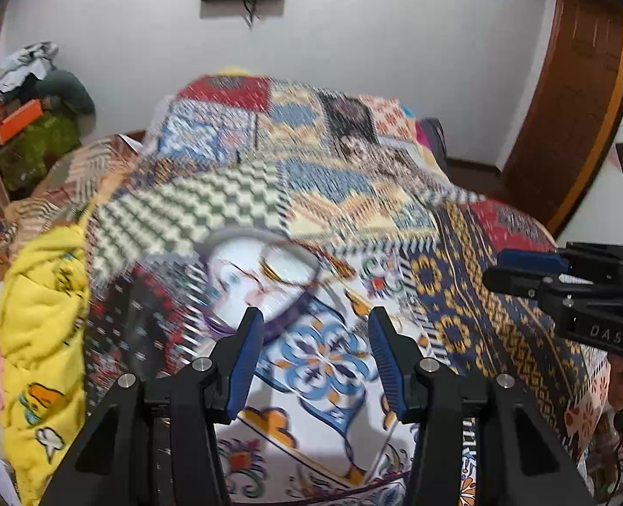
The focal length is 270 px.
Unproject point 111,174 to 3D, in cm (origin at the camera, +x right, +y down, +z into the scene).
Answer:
(-43.8, -16.7, 44.0)

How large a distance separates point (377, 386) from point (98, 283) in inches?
11.42

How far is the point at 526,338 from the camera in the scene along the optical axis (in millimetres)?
196

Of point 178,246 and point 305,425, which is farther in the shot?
point 178,246

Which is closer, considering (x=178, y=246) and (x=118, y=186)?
(x=178, y=246)

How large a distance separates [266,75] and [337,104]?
778 mm

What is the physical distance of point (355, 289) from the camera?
0.24 meters

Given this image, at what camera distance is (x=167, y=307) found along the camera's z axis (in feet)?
0.65

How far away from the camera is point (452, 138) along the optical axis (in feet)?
5.17

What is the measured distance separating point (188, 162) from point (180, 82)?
41.62 inches

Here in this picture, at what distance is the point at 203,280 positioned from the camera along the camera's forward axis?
7.56 inches

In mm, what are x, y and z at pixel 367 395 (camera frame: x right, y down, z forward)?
(39, 102, 167)

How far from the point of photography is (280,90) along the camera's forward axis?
630mm

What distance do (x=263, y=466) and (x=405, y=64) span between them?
1677mm

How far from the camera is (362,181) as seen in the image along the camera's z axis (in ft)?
1.04

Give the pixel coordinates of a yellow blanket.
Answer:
[43, 323]

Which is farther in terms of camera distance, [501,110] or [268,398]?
[501,110]

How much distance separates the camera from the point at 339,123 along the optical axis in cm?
60.5
